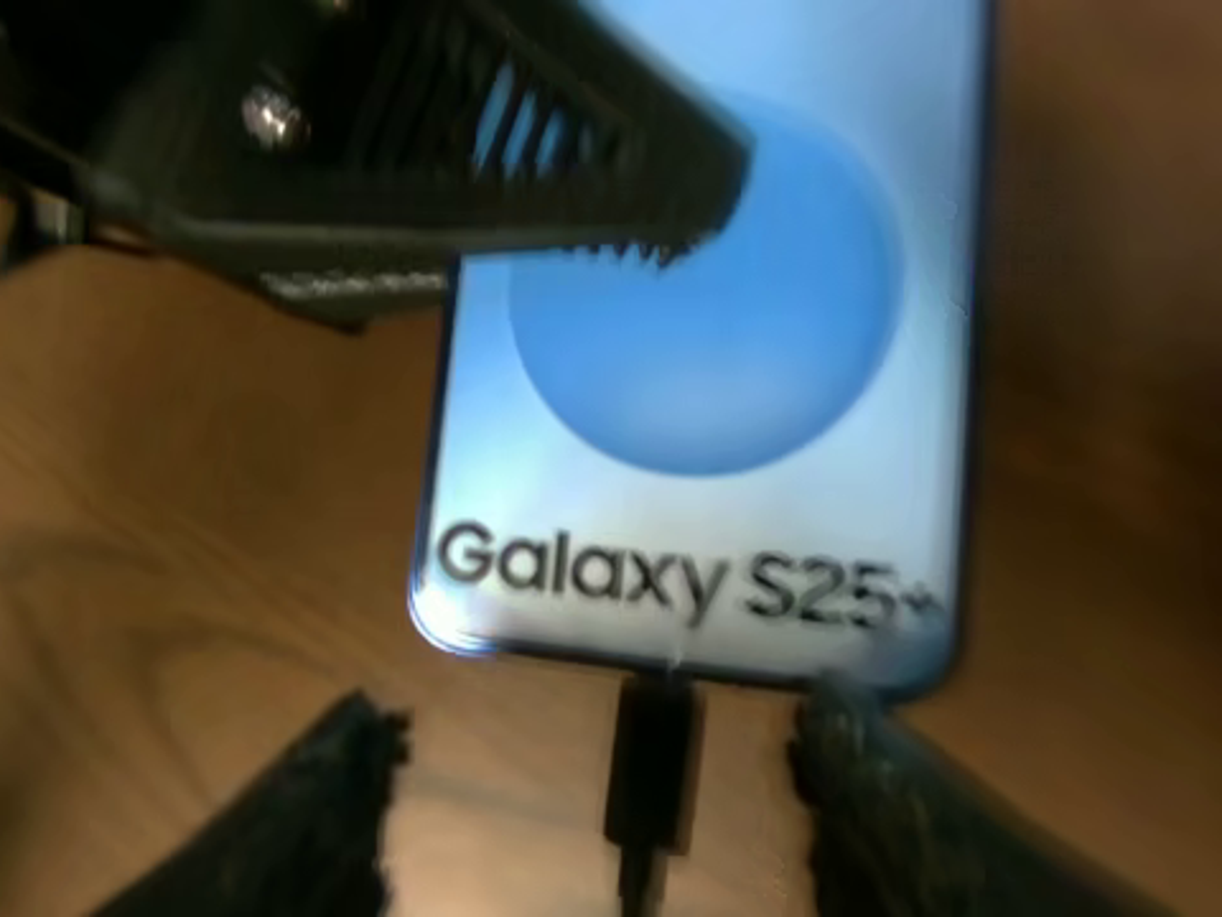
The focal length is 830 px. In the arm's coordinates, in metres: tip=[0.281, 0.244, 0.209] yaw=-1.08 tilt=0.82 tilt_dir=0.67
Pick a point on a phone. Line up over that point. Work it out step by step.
Phone: pixel (693, 518)
Going straight down, the gripper lands at: (690, 773)
Error right in the image ≈ 0.016 m
Error up in the image ≈ 0.030 m
Image right, in the arm's axes = (cos(yaw), sin(yaw)) = (cos(-1.08), sin(-1.08)) = (0.471, -0.882)
Image up, in the arm's axes = (-sin(yaw), cos(yaw)) = (0.882, 0.471)
Move = error right × image right + error up × image up = 0.016 × (0.471, -0.882) + 0.030 × (0.882, 0.471) = (0.034, 0.000) m
Target = tip + move = (0.281, 0.244) + (0.034, 0.000) = (0.315, 0.244) m
Distance to move = √(0.034² + 0.000²) = 0.034 m
Lined up already (within 0.02 m)? 0.034 ≥ 0.02, so no
